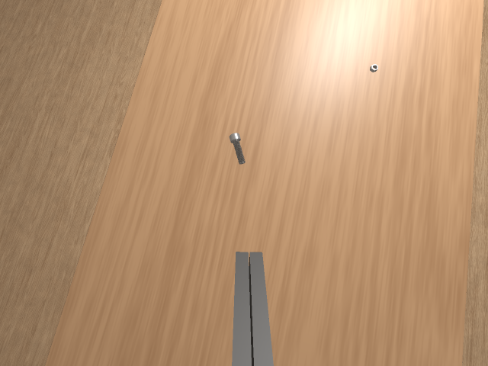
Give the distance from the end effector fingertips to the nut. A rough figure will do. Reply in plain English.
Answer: Around 36 centimeters to the nut.
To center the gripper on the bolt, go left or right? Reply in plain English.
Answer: Going by the photo, left.
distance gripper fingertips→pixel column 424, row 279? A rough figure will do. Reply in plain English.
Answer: It's 28 centimeters.
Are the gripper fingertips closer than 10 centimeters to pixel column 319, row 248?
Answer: No
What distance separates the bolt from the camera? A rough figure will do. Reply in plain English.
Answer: The camera is 30 centimeters from the bolt.
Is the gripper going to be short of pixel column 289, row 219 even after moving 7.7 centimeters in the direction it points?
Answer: Yes
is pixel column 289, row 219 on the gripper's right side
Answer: Yes
